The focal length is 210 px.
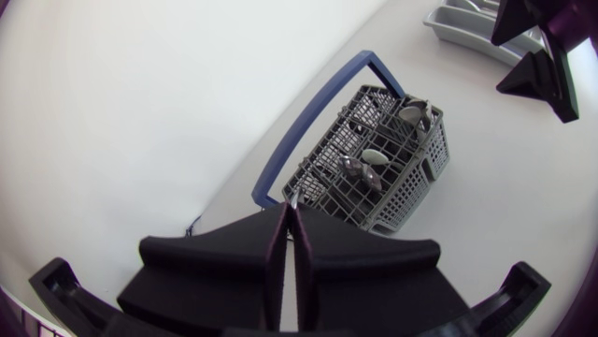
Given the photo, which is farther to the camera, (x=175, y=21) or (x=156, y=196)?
(x=156, y=196)

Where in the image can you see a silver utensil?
(292, 200)

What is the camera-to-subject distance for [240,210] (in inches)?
23.91

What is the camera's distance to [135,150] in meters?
0.57

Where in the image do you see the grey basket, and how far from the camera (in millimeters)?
(411, 183), 229 millimeters

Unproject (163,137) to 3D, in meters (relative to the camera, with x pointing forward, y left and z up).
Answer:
(0.597, 0.407, 0.050)

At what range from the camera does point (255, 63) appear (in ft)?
1.94

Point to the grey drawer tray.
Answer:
[459,28]

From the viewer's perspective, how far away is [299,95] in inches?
26.69

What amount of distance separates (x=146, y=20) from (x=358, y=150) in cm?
61.8

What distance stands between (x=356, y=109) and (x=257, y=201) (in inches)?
7.58

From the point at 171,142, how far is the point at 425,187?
689 millimetres

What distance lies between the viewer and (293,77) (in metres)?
0.66

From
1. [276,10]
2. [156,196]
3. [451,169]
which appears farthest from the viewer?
[156,196]

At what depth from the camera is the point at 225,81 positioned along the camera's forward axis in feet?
1.93

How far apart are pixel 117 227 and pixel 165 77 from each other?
28.86 inches

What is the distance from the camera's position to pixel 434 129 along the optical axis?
0.645 ft

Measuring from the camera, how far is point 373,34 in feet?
1.81

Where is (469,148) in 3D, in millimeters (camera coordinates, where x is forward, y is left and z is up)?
(244, -281, 7)

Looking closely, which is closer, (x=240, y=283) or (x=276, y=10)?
(x=240, y=283)
